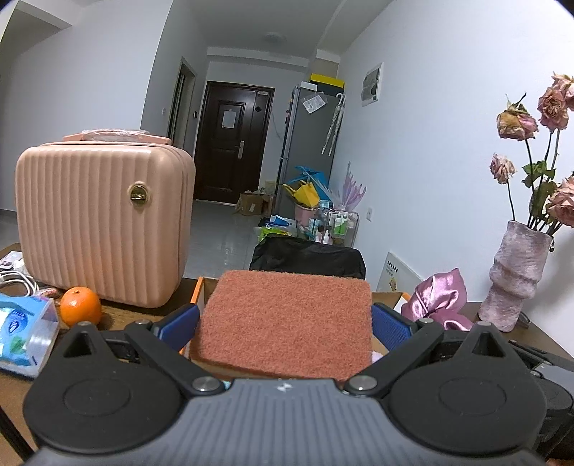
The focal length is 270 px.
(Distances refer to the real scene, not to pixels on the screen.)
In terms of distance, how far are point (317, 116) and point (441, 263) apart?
2194 mm

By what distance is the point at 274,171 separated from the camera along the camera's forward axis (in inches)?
177.07

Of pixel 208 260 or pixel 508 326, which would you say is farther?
pixel 208 260

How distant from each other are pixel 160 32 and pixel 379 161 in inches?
91.75

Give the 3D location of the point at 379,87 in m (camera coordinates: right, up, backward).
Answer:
(0.707, 1.149, -1.701)

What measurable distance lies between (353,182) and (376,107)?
659 millimetres

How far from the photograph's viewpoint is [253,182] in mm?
4518

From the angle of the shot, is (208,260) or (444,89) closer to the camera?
(444,89)

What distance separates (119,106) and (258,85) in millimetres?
2631

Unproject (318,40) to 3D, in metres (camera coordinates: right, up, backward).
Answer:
(0.439, 2.666, -2.839)

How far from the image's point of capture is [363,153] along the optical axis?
78.36 inches

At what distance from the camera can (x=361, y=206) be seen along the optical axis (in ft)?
6.313

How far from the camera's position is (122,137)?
329mm

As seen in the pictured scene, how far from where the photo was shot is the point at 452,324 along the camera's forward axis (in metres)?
0.169

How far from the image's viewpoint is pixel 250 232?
336.5 cm

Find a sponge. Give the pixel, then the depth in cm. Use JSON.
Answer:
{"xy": [285, 322], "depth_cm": 13.7}

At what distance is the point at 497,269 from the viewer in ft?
1.472

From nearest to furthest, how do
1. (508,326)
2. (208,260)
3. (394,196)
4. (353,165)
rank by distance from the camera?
1. (508,326)
2. (394,196)
3. (353,165)
4. (208,260)
